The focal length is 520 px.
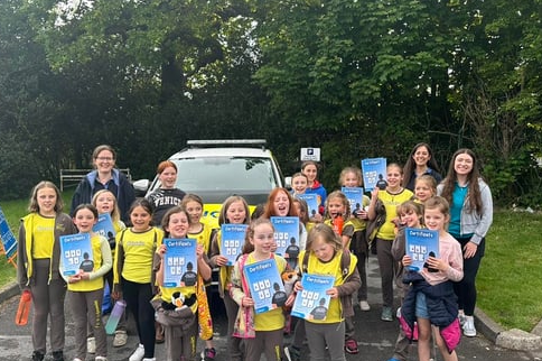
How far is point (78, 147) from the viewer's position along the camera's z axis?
19924mm

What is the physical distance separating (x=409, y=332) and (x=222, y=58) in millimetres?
15657

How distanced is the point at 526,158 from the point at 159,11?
35.0ft

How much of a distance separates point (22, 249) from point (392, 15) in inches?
399

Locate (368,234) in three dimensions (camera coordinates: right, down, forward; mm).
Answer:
(1049, 583, 5523)

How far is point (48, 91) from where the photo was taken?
1900 centimetres

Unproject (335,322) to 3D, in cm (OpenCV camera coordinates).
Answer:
(47, 103, 372)

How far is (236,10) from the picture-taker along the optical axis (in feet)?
56.6

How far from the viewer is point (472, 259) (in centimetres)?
500

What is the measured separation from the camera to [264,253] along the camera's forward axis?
3.80 metres

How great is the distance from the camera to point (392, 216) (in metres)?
5.36

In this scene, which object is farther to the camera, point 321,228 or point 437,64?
point 437,64

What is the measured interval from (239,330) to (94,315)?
1.49 metres

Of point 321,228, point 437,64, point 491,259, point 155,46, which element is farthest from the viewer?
point 155,46

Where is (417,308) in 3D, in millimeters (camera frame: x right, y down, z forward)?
(1159, 1018, 4078)

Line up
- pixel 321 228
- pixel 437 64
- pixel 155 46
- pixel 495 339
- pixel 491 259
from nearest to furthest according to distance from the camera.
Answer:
pixel 321 228 → pixel 495 339 → pixel 491 259 → pixel 437 64 → pixel 155 46

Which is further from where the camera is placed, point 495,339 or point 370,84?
point 370,84

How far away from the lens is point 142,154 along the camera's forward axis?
1810 cm

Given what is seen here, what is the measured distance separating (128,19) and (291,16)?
5.61 metres

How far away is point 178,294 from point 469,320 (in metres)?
3.10

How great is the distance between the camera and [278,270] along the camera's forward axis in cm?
367

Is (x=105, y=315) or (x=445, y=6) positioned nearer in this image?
(x=105, y=315)

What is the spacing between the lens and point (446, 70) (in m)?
13.3
